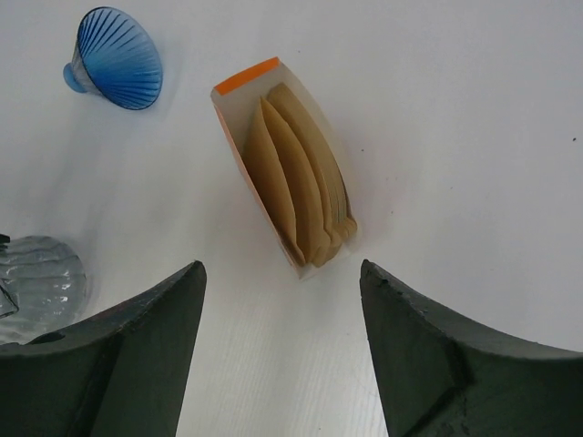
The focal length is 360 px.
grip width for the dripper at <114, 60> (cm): 10
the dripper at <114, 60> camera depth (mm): 383
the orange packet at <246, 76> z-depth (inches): 9
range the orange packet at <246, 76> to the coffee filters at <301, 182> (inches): 3
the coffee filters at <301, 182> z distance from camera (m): 0.27
